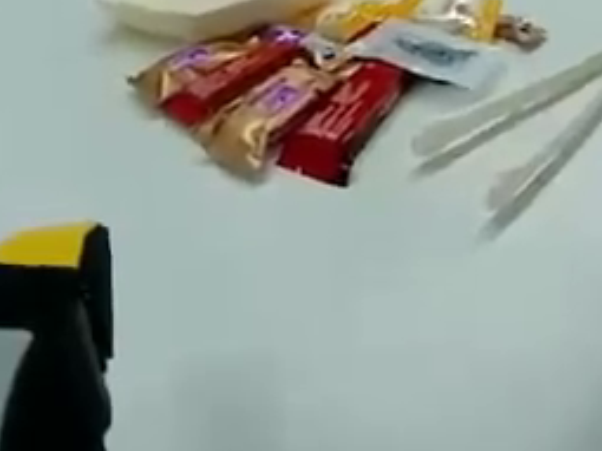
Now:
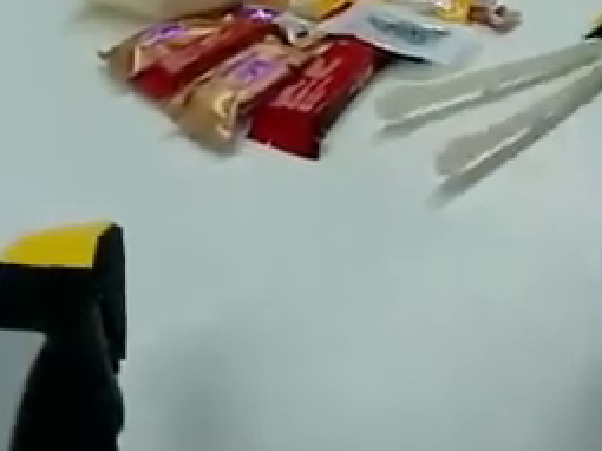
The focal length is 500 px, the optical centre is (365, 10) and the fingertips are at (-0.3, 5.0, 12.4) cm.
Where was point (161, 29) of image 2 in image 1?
[189, 53]
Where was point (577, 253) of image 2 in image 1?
[598, 271]
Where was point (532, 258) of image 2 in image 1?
[556, 280]
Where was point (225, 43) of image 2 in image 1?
[253, 68]
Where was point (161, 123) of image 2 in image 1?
[191, 151]
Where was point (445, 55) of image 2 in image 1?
[471, 77]
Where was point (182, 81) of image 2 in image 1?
[212, 108]
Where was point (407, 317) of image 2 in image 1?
[434, 344]
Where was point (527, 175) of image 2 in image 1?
[553, 197]
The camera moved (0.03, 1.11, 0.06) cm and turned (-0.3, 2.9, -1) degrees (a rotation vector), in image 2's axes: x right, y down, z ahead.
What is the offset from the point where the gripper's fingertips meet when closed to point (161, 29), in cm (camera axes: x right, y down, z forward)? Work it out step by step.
In image 1: (189, 53)
Lens distortion: large, but it has little effect on this depth
Without the rotation = (189, 53) rotated by (0.3, -2.9, 1) degrees = (159, 48)
Disparity in y = 48 - 29 = 19 px
Pixels from centre = 48 - 10 = 38 px
Depth = (focal length * move down - pixels from centre * move ahead) / disparity = (500 * 1.11 - 38 * 0.06) / 19 = (555 - 2.28) / 19 = 552.72 / 19 = 29.1 cm
Right of the camera: about -12.6 cm
Down from the camera: about 1.2 cm
Offset = (right, down, depth) - fingertips = (-12.6, 1.2, 29.1) - (-0.3, 5.0, 12.4) = (-12.3, -3.8, 16.7) cm
Would the fingertips close on that exact spot? no
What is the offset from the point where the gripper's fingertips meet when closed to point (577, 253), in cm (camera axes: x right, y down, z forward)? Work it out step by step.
In image 1: (598, 271)
Lens distortion: too large to triangulate
Estimated depth: about 14.8 cm
Right of the camera: about 7.4 cm
Down from the camera: about 8.5 cm
Offset = (right, down, depth) - fingertips = (7.4, 8.5, 14.8) - (-0.3, 5.0, 12.4) = (7.7, 3.5, 2.4) cm
Would the fingertips close on that exact spot? no
